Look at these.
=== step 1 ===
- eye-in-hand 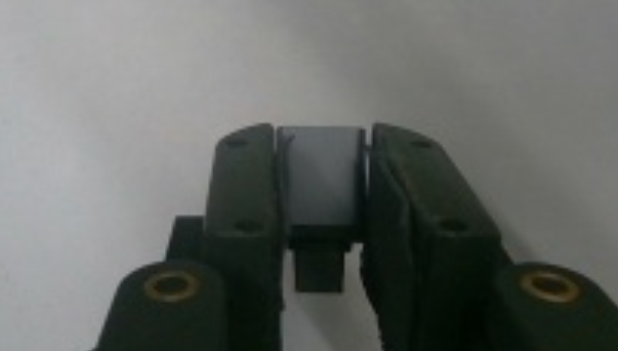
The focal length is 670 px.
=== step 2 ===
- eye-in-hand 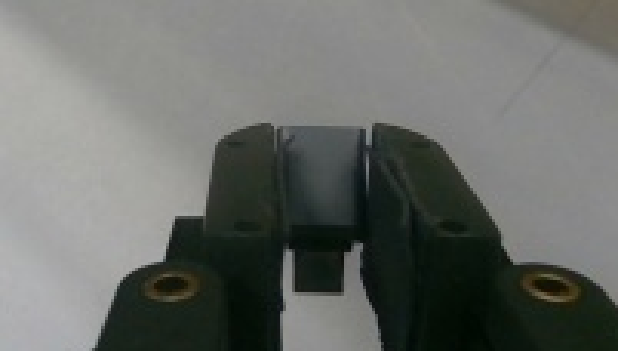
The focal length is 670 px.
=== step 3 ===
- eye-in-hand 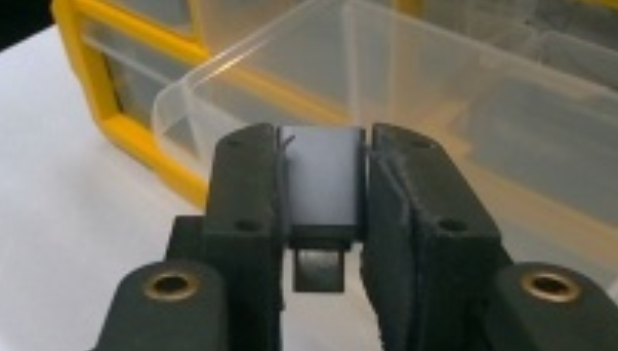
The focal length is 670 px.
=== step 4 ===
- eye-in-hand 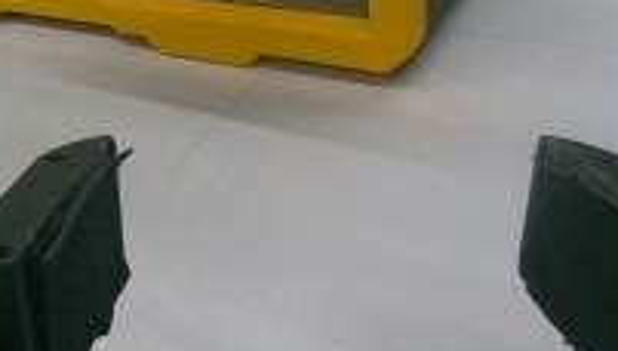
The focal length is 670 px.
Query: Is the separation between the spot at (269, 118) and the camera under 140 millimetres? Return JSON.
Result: {"answer": false}
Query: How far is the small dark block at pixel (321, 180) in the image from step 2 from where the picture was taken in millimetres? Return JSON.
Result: {"answer_mm": 115}
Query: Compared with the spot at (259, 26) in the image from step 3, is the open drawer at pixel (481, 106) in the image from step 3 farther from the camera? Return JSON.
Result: {"answer": false}
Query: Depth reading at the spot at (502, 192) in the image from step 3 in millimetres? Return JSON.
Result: {"answer_mm": 204}
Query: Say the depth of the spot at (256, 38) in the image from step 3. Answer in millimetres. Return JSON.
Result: {"answer_mm": 200}
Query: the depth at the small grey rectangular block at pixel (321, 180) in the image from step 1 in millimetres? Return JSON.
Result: {"answer_mm": 111}
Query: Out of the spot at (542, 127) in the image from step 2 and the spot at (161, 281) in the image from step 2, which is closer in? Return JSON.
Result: {"answer": "spot at (161, 281) in the image from step 2"}
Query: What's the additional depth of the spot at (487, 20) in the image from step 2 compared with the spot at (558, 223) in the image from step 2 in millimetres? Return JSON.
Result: {"answer_mm": 39}
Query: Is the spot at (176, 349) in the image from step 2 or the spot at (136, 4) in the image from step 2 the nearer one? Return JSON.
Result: {"answer": "spot at (176, 349) in the image from step 2"}
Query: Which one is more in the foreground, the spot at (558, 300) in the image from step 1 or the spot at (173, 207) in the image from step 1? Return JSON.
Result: {"answer": "spot at (558, 300) in the image from step 1"}
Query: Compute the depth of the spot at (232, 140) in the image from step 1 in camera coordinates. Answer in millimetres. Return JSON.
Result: {"answer_mm": 112}
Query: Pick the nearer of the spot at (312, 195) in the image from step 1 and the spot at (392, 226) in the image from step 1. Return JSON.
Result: {"answer": "spot at (392, 226) in the image from step 1"}
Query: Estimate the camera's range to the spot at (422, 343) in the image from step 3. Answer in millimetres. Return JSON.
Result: {"answer_mm": 81}
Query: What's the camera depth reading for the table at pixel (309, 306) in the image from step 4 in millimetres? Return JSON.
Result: {"answer_mm": 193}
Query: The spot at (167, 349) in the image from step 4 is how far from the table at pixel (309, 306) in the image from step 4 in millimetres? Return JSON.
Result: {"answer_mm": 41}
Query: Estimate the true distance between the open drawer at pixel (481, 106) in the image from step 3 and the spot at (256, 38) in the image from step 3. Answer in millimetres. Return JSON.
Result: {"answer_mm": 68}
